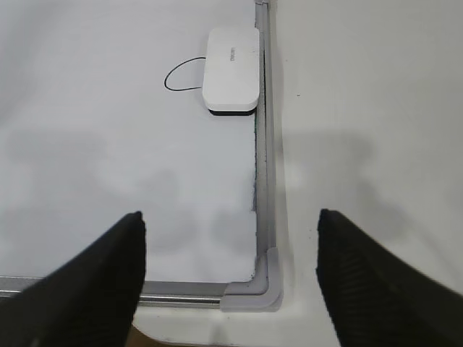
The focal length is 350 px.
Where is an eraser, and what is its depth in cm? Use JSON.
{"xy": [231, 69], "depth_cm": 39.6}
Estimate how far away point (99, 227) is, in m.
0.32
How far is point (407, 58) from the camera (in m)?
0.45
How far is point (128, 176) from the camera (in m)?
0.35
